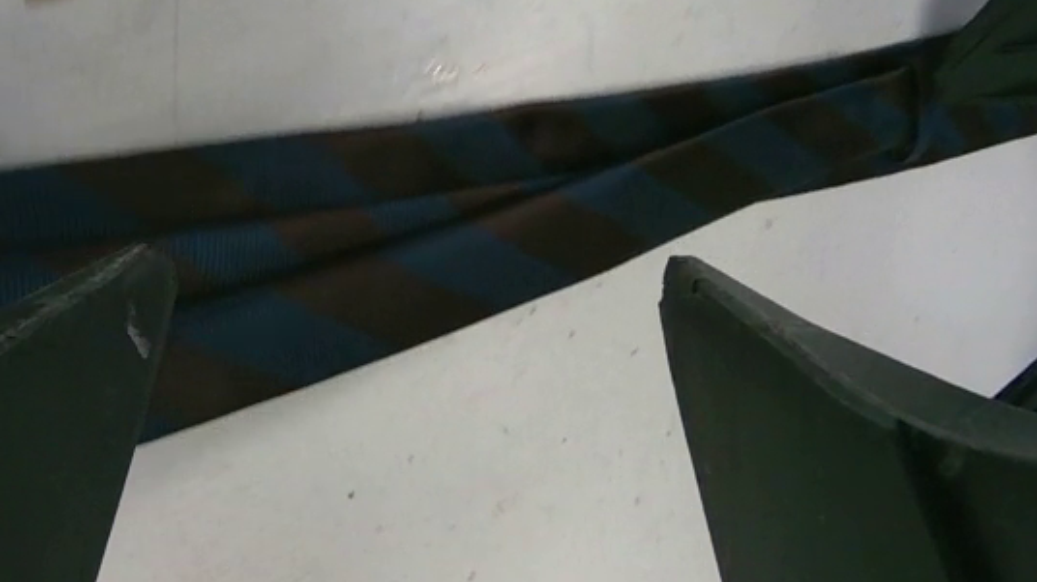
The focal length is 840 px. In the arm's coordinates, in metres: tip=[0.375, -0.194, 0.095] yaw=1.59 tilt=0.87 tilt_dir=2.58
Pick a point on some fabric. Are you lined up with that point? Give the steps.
Fabric: pixel (362, 236)
Spot straight below the gripper: (253, 188)
Gap right in the image ≈ 0.032 m
Gap up in the image ≈ -0.017 m
Image right, in the arm's axes = (cos(yaw), sin(yaw)) = (cos(1.59), sin(1.59)) = (-0.019, 1.000)
Image up, in the arm's axes = (-sin(yaw), cos(yaw)) = (-1.000, -0.019)
Move = gap right × image right + gap up × image up = 0.032 × (-0.019, 1.000) + (-0.017) × (-1.000, -0.019) = (0.016, 0.032) m
Goal = tip + move = (0.375, -0.194) + (0.016, 0.032) = (0.391, -0.162) m
Length of the move = √(0.016² + 0.032²) = 0.036 m
Lined up (within 0.02 m)? 0.036 ≥ 0.02, so no
